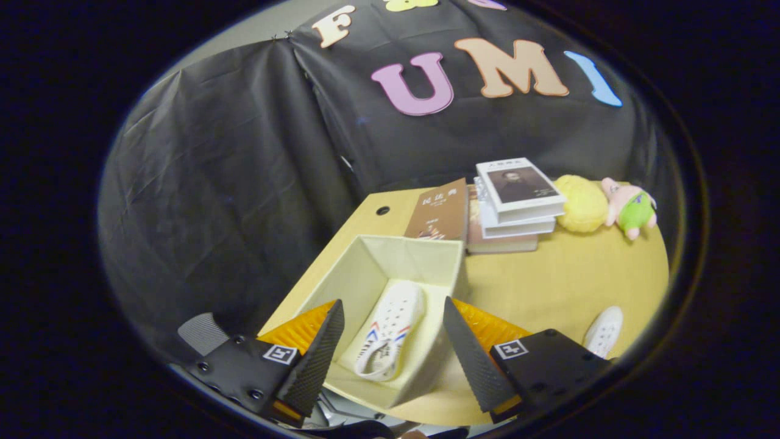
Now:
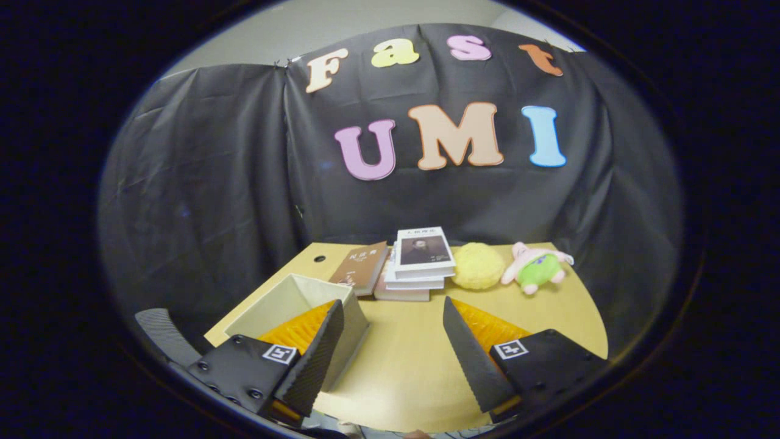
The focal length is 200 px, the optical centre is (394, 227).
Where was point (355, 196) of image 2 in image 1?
[411, 135]
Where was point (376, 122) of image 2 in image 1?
[419, 56]
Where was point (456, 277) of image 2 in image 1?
[564, 217]
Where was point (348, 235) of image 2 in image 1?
[409, 179]
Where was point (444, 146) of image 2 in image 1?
[505, 74]
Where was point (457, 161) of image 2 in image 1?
[523, 89]
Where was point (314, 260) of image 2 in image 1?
[377, 213]
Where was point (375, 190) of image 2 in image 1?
[434, 126]
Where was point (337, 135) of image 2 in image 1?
[375, 76]
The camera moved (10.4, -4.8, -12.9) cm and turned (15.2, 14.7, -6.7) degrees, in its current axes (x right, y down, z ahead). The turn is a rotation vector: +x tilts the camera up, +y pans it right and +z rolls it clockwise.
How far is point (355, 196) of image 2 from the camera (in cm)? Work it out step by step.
Match in image 1: (411, 135)
Lens distortion: too large to triangulate
Depth by eye ≈ 100.7 cm
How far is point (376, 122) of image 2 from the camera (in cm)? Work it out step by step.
Match in image 1: (419, 56)
Lens distortion: too large to triangulate
Depth by eye ≈ 80.1 cm
